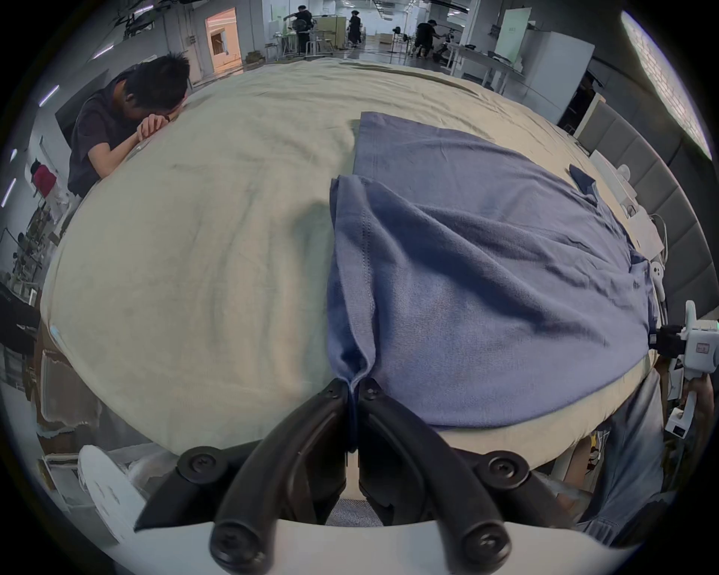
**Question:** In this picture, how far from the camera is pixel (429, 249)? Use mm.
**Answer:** 134 millimeters.

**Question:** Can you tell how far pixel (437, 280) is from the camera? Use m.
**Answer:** 0.13 meters.

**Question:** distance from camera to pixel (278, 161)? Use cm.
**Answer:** 17 centimeters.

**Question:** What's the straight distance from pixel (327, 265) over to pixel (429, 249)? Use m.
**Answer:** 0.07 meters.

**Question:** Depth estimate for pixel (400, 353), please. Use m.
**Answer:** 0.12 meters.

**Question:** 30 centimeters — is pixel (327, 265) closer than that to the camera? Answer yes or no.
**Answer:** Yes.

